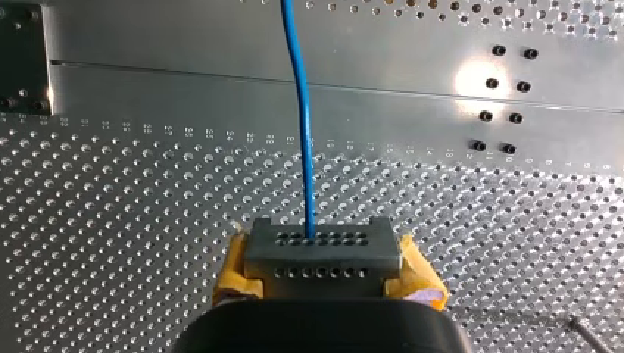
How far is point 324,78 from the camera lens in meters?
0.42

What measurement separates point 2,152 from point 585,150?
0.58 meters

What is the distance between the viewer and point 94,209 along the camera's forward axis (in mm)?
460

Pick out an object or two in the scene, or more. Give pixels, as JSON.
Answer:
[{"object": "cable", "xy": [302, 118]}]

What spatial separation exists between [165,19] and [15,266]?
12.30 inches

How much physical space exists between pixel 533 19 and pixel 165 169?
1.238 ft

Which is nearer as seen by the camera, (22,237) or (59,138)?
(59,138)

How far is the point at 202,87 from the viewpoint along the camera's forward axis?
42.3 centimetres

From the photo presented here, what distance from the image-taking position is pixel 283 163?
44.7 cm

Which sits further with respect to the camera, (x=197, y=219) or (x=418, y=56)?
(x=197, y=219)

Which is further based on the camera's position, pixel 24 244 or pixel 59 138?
pixel 24 244

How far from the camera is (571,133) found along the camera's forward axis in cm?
43.8

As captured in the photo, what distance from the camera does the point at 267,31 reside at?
1.338 feet

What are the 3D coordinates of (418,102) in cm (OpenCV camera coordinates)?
(10.1, -8.4, 42.8)

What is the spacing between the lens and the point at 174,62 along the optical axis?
0.42 metres

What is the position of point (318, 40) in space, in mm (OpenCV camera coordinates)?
(4, -137, 410)

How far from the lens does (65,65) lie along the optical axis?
41.7 cm

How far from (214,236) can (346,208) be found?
0.471ft
